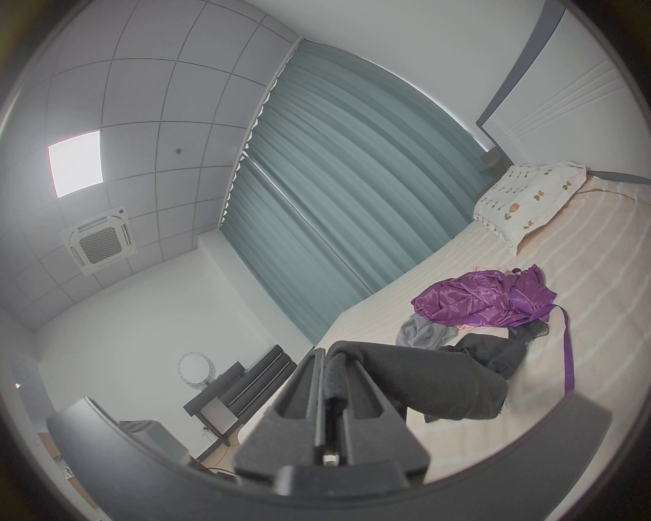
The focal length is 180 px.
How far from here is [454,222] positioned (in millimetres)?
1262

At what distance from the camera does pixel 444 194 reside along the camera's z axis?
123.3 cm

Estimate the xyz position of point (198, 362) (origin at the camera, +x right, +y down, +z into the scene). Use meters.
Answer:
(-1.877, 1.500, 2.032)

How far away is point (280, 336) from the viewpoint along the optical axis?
2.711 meters

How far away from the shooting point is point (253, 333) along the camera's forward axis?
9.002 ft

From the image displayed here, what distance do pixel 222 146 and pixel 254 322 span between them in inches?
104.84

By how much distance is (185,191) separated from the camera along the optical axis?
1.921 m

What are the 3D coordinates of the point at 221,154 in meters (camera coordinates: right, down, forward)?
(-1.392, -1.431, 1.939)

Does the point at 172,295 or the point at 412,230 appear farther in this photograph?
the point at 172,295

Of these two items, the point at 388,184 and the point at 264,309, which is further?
the point at 264,309

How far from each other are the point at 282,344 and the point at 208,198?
2.612 metres

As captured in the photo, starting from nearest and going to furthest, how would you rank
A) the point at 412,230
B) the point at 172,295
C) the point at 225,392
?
the point at 412,230 → the point at 225,392 → the point at 172,295

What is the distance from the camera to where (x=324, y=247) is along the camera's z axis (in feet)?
6.654

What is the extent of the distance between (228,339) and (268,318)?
0.749 metres

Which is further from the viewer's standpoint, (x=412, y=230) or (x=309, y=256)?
(x=309, y=256)

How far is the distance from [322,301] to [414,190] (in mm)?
1720

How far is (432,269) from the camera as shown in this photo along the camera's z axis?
97.1cm

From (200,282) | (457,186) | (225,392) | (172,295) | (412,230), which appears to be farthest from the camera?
(200,282)

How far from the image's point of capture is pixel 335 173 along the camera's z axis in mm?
1637

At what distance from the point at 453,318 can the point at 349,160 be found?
5.142 feet

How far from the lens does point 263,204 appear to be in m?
2.284

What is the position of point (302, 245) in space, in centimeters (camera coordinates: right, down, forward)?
(-28.6, -19.2, 219.2)

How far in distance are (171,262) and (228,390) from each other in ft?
7.833
